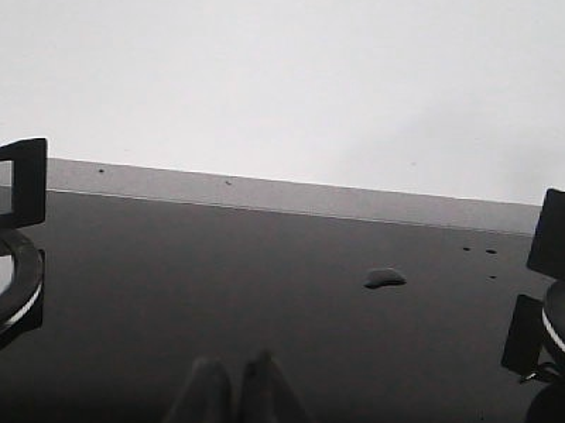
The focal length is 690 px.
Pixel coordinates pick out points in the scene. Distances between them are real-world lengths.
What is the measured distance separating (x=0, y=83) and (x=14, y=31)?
0.04 metres

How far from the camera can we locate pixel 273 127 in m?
0.56

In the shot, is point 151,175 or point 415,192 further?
point 415,192

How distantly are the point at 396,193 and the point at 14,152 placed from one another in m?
0.33

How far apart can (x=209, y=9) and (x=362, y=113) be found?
0.481 ft

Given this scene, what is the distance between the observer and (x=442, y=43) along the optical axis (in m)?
0.56

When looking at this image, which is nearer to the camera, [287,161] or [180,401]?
[180,401]

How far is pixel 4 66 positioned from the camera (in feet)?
1.74

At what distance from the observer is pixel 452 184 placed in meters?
0.60

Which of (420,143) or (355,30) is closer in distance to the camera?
(355,30)

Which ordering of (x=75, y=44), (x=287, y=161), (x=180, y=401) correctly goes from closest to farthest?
1. (x=180, y=401)
2. (x=75, y=44)
3. (x=287, y=161)

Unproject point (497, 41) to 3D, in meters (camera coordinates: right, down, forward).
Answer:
(0.168, -0.133, 0.561)

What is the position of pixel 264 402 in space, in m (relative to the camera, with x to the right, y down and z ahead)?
(-0.002, 0.024, 0.089)

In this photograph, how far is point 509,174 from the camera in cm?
59.8

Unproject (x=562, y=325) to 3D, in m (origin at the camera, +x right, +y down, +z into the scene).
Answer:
(0.141, 0.057, 0.363)

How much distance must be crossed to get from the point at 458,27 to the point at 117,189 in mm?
291

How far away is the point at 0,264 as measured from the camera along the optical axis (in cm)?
34.9

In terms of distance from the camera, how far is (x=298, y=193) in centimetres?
55.6

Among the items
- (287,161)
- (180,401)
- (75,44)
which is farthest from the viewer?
(287,161)

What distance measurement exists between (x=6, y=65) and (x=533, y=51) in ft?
1.35

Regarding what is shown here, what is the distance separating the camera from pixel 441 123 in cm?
57.7

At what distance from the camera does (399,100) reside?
1.862ft

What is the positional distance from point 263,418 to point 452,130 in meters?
0.52
